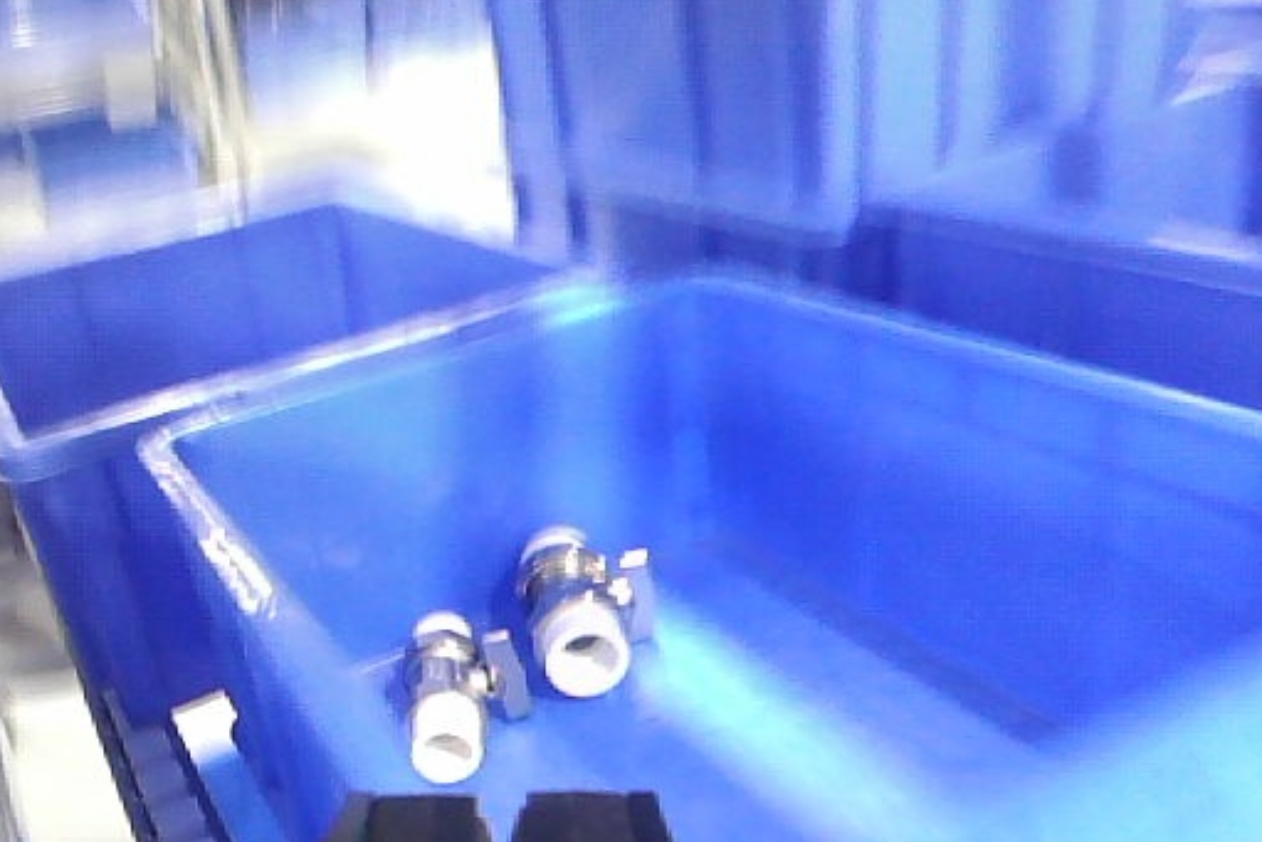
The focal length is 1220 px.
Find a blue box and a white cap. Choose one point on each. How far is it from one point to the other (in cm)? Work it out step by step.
Blue box: at (954, 709), depth ≈ 52.3 cm
White cap: at (581, 640), depth ≈ 56.8 cm
Gap across the image ≈ 15.7 cm
Depth gap = 56.8 - 52.3 = 4.5 cm
Straight-line distance = √(gap across the image² + depth gap²) = √(15.7² + 4.5²) = 16.3 cm
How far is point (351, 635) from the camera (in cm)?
60.9
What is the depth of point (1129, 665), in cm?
47.0
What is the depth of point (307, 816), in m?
0.421
